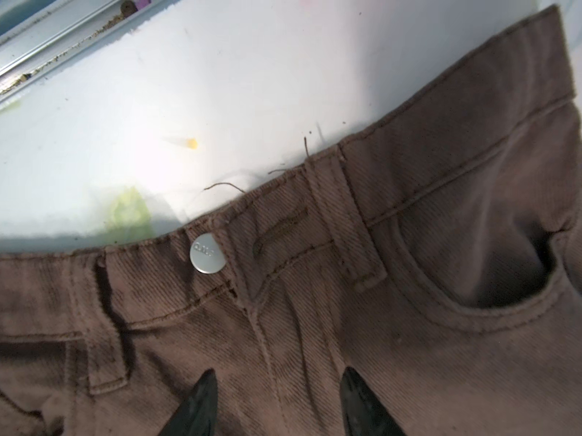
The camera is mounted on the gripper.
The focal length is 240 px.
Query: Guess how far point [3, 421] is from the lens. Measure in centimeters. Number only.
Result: 9.4
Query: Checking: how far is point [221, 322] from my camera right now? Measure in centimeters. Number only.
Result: 10.7
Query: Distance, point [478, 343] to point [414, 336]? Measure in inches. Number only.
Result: 1.2
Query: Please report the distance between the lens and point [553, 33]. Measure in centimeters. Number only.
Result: 11.6
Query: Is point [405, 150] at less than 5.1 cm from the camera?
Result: No
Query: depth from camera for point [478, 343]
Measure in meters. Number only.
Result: 0.115
